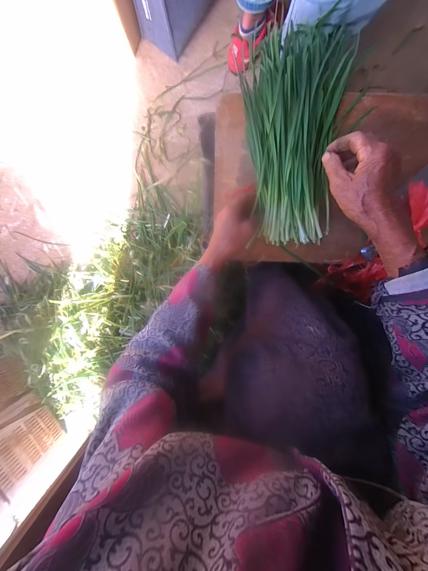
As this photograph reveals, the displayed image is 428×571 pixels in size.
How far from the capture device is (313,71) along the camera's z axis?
0.37 m

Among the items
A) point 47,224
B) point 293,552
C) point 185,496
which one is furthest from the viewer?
point 47,224

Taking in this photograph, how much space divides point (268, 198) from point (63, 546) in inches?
18.88

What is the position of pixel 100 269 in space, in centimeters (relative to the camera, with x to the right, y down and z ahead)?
(-38.4, -5.3, 66.7)

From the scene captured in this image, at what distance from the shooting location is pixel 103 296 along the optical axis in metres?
0.65

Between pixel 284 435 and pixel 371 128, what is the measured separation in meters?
0.59

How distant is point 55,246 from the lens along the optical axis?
0.76m

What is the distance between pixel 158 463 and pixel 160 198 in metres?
0.74

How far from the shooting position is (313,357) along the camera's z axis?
27.6 centimetres

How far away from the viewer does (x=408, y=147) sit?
0.41m

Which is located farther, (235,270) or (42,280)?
(42,280)

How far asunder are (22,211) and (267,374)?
1.02m

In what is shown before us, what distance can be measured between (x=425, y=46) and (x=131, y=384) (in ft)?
4.27

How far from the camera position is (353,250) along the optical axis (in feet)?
1.39

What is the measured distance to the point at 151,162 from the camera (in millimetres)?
715

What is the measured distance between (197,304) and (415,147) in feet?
1.81

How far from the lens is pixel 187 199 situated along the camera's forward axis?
718mm

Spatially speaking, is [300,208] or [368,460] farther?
[300,208]

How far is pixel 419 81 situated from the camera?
671mm

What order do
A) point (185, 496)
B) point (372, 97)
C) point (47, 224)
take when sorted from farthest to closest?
point (47, 224) → point (372, 97) → point (185, 496)

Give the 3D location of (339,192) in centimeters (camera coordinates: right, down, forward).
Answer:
(17.5, -13.0, 27.4)

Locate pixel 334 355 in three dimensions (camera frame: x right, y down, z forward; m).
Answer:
(0.164, 0.095, 0.268)

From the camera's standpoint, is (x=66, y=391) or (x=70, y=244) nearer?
(x=66, y=391)
